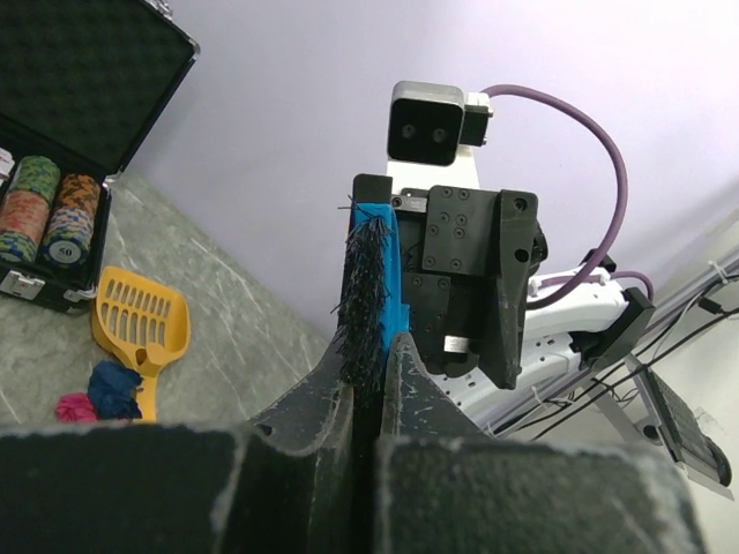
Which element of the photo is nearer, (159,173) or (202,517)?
(202,517)

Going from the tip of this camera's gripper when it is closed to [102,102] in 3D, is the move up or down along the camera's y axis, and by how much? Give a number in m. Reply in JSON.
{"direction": "up", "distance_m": 0.228}

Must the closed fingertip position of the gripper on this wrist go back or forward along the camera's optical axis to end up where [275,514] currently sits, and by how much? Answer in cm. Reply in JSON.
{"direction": "back", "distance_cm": 10.2}

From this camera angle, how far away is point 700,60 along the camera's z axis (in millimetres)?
691

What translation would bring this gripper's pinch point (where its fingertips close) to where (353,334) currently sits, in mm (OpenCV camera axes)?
(-7, -5, -33)

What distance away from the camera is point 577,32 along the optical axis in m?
0.691

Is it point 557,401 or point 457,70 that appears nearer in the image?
point 457,70

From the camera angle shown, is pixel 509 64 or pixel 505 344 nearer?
pixel 505 344

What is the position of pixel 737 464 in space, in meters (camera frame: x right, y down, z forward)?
(0.831, 0.424, 1.061)

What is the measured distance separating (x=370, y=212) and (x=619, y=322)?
0.469 m

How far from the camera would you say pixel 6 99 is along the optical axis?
1.883 ft

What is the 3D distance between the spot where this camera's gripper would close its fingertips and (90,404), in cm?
39.5

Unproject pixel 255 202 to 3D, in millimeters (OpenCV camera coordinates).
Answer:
(-181, -120, 815)

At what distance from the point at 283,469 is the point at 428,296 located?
0.238 m

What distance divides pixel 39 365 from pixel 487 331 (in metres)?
0.412

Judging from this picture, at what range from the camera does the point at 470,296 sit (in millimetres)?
284

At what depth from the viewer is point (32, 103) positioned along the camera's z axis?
1.920ft

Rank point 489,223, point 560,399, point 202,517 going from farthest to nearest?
point 560,399
point 489,223
point 202,517

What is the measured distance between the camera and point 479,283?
28.4 cm

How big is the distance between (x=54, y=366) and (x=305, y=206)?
43.7 cm

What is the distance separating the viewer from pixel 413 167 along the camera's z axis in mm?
305

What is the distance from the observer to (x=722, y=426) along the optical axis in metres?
1.026

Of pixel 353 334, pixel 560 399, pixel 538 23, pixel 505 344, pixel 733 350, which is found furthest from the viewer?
pixel 733 350

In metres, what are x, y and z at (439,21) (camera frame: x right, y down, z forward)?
(0.100, -0.362, 0.699)

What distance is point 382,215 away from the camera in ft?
0.413

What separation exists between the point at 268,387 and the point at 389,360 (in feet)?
1.896

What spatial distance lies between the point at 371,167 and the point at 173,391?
1.414 ft
